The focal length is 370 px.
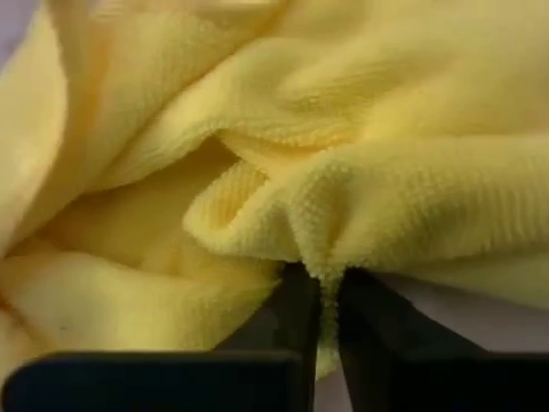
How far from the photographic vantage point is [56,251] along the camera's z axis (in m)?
0.10

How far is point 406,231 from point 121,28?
0.08 meters

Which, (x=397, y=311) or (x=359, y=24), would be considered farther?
(x=359, y=24)

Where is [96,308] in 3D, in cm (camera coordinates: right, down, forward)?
(-4.4, 2.6, 9.4)

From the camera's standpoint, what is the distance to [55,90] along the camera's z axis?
0.283ft

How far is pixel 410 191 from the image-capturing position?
0.238 feet

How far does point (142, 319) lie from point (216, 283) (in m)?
0.02

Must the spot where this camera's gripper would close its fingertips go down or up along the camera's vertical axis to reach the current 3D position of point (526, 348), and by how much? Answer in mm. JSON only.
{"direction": "down", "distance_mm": 18}

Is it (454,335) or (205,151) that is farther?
(205,151)

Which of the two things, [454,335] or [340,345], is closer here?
[454,335]

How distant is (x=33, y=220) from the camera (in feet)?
0.29

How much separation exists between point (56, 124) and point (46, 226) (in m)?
0.03

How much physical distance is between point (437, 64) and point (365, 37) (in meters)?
0.02

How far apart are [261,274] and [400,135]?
46 mm

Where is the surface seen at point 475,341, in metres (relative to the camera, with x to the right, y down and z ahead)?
(0.055, 0.037, 0.097)

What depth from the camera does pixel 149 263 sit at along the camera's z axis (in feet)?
0.32

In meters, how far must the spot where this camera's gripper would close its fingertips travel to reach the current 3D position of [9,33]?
0.14

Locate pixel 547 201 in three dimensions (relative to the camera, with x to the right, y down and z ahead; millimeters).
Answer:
(53, -1, 69)

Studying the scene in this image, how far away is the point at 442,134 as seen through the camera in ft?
0.25

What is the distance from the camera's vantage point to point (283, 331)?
6.3 cm

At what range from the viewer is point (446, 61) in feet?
0.26

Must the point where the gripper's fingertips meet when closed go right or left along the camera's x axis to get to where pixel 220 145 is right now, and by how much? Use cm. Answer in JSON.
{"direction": "left", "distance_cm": 2.8}

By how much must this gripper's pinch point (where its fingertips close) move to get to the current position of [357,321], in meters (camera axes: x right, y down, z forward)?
(0.002, 0.003, -0.034)

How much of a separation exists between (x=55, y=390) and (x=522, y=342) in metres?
0.11

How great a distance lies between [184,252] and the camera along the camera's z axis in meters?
0.10
